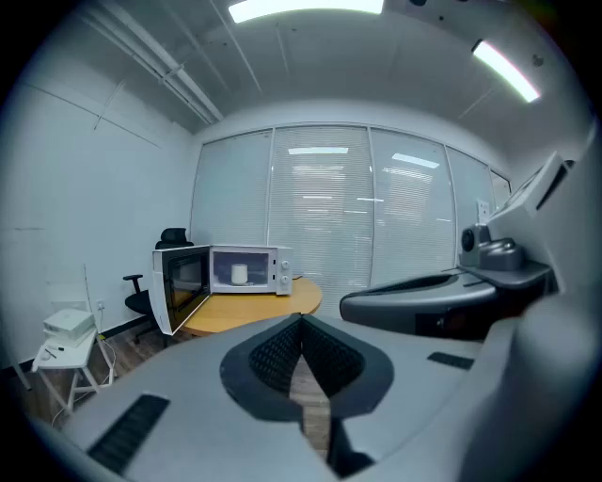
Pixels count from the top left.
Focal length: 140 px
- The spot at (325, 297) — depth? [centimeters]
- 142.3 centimeters from the camera.
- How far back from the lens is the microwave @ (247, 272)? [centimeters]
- About 77.5 centimeters from the camera.
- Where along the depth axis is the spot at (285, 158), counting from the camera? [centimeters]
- Depth: 148.7 centimeters.
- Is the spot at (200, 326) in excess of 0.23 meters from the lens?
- Yes
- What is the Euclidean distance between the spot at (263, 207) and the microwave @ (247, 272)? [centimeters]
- 93.9 centimeters
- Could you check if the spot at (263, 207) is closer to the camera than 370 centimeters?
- Yes
